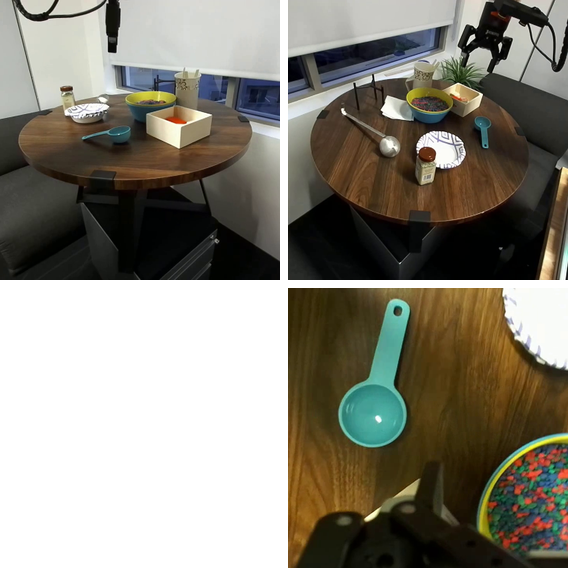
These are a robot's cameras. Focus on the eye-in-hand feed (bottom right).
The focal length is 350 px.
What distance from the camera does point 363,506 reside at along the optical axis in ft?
1.32

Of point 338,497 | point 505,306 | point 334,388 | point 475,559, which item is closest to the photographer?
point 475,559

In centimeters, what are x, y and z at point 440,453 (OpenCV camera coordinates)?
(1.4, 2.9, 39.6)

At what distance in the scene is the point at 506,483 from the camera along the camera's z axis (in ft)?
1.16

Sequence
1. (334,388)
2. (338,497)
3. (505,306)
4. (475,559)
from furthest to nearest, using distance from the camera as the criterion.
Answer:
(338,497) → (334,388) → (505,306) → (475,559)

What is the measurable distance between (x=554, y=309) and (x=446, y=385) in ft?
0.45

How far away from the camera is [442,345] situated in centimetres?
37.1

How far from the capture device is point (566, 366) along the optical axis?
344 millimetres

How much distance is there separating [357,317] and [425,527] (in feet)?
0.97

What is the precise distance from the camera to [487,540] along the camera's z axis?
9.1cm

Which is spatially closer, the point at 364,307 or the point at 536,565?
the point at 536,565

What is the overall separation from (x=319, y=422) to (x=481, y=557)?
320 mm

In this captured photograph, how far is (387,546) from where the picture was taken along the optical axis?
0.11 metres

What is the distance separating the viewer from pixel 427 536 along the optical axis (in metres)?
0.10

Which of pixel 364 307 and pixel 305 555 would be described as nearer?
pixel 305 555

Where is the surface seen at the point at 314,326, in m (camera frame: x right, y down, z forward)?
(-0.107, -0.097, 0.358)

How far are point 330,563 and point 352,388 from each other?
0.867 ft

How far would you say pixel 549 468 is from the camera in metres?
0.36

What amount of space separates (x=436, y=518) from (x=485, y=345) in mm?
295

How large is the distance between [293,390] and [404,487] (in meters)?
0.15

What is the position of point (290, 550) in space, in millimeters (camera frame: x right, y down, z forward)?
(-150, 135, 406)

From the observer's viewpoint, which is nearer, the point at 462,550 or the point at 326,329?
the point at 462,550

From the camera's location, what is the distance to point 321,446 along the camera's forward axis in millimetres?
383
